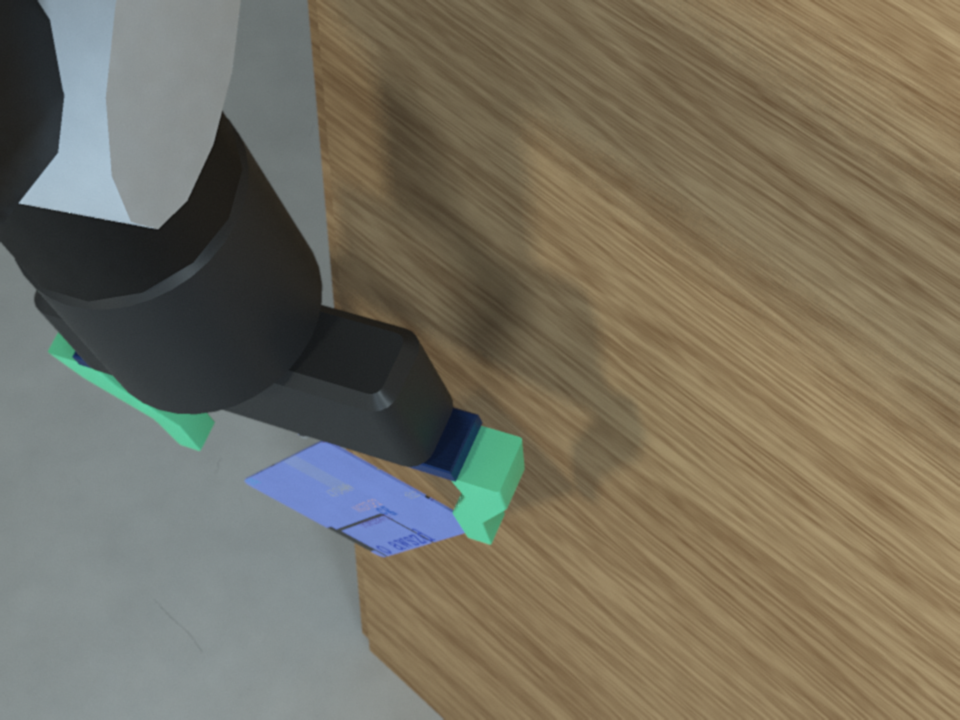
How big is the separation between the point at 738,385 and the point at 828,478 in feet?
0.11

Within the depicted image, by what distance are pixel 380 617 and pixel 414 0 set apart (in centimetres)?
35.2

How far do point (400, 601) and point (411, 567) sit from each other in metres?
0.03

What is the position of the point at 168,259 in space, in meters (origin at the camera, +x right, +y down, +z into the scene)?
(-0.070, -0.022, 0.450)

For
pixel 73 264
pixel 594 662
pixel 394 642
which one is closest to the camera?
pixel 73 264

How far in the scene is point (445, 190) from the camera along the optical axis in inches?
23.22

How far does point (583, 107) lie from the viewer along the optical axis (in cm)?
51.2

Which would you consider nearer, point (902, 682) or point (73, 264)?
point (73, 264)

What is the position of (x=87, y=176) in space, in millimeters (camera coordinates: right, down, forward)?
(-75, -35, 383)

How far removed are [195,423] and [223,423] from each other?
324mm

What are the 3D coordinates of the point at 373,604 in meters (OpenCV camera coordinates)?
(-0.044, 0.101, 0.829)

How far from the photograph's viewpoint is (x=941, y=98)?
0.41 metres

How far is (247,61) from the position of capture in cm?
110.0

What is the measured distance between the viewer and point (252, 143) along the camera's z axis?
1059 mm

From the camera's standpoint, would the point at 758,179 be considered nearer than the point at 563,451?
Yes

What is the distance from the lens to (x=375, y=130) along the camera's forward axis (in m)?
0.60

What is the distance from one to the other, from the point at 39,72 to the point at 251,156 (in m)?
0.12

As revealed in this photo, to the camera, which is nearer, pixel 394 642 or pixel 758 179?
pixel 758 179

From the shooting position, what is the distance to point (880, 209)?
1.469 ft

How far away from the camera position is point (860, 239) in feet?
1.50

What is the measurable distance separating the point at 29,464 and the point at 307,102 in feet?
0.88

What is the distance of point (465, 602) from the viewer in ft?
2.47

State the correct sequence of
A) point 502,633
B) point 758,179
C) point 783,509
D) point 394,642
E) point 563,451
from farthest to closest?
point 394,642
point 502,633
point 563,451
point 783,509
point 758,179
